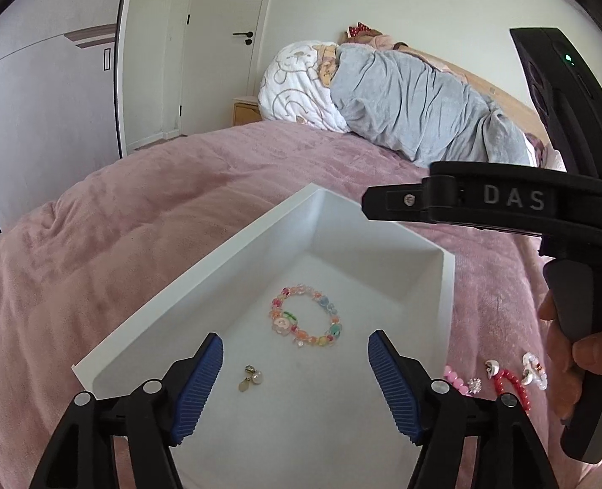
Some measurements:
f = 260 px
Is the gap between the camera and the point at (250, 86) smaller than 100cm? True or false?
False

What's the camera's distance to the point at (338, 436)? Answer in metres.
0.179m

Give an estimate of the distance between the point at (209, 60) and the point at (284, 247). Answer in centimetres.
219.7cm

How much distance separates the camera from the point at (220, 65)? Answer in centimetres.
165.0cm

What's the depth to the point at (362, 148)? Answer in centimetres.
82.6cm

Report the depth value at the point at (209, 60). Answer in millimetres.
1653mm

